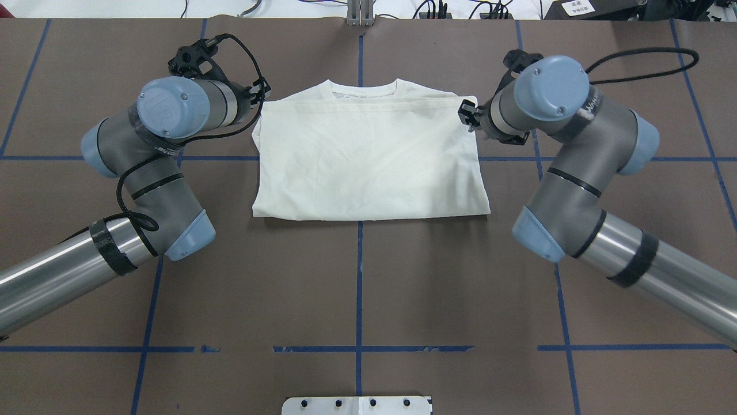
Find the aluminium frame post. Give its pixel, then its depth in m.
(360, 12), 0.993 m
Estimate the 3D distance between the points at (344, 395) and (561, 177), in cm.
51.7
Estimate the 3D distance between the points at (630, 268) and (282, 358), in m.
0.588
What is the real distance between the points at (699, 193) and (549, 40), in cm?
49.6
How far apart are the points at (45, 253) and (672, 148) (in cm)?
119.6
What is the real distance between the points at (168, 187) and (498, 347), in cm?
63.2
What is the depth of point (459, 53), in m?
1.012
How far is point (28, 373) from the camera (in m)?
0.734
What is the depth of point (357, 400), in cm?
70.3
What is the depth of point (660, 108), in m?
0.956
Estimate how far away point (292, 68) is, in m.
0.984
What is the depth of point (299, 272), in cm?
81.1
